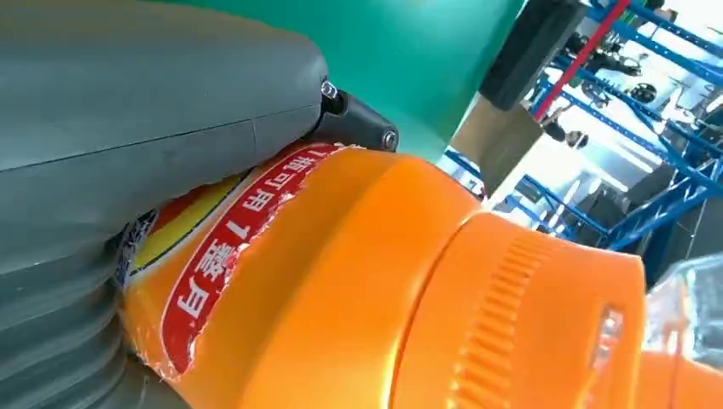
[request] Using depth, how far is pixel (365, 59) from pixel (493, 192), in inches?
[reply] Roughly 25.9 inches
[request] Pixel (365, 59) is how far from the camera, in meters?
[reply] Roughly 0.397 meters
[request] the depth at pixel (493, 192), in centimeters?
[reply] Roughly 95.3 centimeters
